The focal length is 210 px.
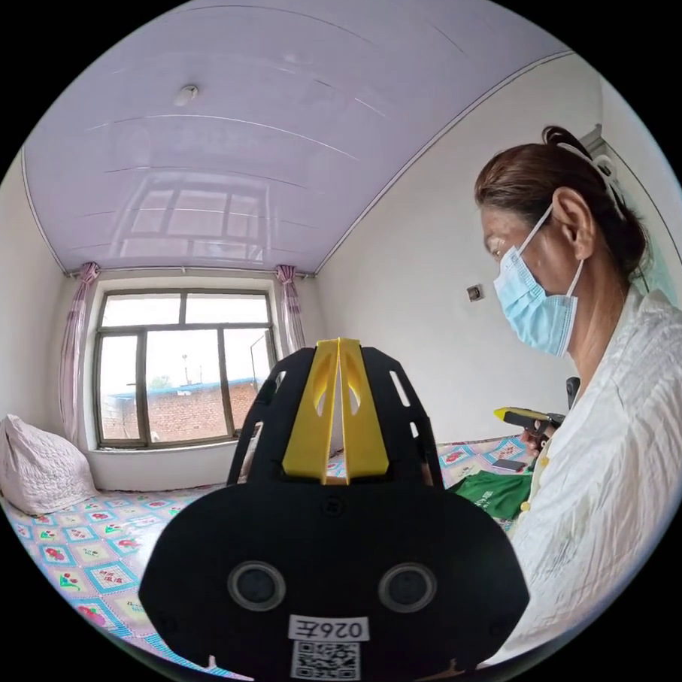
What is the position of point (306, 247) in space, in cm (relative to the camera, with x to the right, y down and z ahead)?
(-43.6, -117.7, 252.3)

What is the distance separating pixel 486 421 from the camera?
1.251 meters

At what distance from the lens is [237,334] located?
8.387 ft

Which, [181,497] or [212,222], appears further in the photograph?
[212,222]

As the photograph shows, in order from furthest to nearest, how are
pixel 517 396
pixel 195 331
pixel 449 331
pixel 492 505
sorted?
pixel 195 331
pixel 449 331
pixel 517 396
pixel 492 505

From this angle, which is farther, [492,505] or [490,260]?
[490,260]

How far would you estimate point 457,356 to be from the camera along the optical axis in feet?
4.759

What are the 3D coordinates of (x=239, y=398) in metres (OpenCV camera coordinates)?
(-1.206, 0.675, 2.306)

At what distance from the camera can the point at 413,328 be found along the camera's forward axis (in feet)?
5.815

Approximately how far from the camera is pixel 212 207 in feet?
5.165

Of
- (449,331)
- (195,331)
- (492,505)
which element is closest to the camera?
(492,505)

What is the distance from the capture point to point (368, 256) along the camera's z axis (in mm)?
2185

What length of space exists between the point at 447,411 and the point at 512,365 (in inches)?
24.55

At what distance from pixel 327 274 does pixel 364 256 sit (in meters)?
0.723

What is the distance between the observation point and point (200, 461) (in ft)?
5.217

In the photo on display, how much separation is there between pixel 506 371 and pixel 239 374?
2663mm

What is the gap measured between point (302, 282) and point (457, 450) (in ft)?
8.851

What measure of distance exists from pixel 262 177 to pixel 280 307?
1.595m

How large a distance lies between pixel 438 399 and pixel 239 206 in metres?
2.504

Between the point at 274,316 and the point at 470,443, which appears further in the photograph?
the point at 274,316

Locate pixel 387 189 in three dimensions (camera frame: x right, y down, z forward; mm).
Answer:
(489, -1580, 1872)

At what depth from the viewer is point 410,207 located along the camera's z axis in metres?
1.716

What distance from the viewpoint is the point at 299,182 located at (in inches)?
63.76
